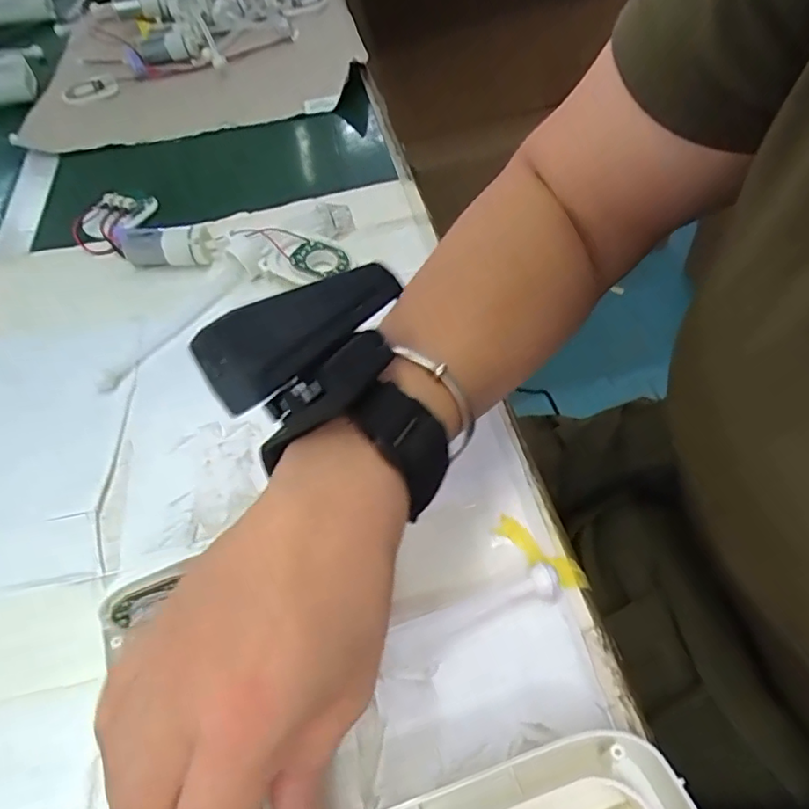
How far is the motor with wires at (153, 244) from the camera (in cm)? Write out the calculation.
Endpoints: (78, 218), (214, 257)
Real size: about 10.9 cm
Apparent size = sqrt((214 - 78)^2 + (257 - 218)^2) = 141 px
Focal length: about 580 px
Distance = focal length * real size / apparent size = 580 * 10.9 / 141 = 44.8 cm
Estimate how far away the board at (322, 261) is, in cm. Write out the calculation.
Endpoints: (294, 248), (348, 270)
Real size: about 4.1 cm
Apparent size = sqrt((348 - 294)^2 + (270 - 248)^2) = 58 px
Distance = focal length * real size / apparent size = 580 * 4.1 / 58 = 41.0 cm
